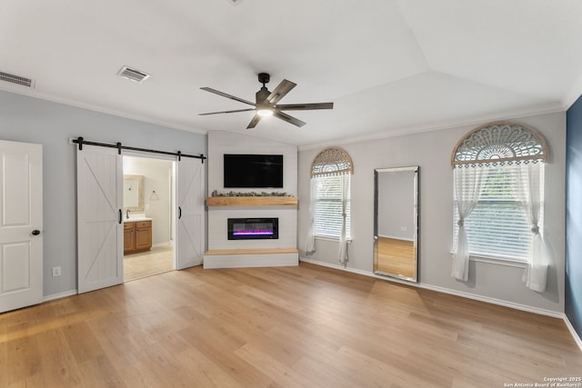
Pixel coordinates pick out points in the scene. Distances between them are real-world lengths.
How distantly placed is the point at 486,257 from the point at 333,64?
334 cm

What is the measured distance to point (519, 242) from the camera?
3184 millimetres

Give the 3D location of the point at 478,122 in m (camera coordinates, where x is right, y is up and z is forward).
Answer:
(2.69, 1.03, 3.47)

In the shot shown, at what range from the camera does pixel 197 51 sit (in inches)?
91.2

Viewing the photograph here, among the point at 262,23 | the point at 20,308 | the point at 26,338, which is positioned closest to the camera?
the point at 262,23

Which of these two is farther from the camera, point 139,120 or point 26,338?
point 139,120

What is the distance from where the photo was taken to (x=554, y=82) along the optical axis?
246 centimetres

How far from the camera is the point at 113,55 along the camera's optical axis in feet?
7.88

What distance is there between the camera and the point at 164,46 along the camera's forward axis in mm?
2252

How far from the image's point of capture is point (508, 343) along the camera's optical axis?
2445 millimetres

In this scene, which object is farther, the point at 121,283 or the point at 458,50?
the point at 121,283

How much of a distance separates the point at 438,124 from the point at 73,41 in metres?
4.55

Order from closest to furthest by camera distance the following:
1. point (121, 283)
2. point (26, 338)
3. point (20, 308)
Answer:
point (26, 338) < point (20, 308) < point (121, 283)

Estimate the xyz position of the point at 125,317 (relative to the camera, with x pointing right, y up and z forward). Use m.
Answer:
(-1.99, -1.48, 2.90)

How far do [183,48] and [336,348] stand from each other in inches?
127

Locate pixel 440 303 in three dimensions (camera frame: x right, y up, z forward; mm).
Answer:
(2077, -1528, 3357)

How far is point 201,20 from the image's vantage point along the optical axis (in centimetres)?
190

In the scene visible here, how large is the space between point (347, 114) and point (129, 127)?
3.64 metres

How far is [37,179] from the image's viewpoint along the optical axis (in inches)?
125

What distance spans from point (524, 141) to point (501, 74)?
1.28 meters

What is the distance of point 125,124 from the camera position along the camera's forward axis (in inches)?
159

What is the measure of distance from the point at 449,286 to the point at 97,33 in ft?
17.1
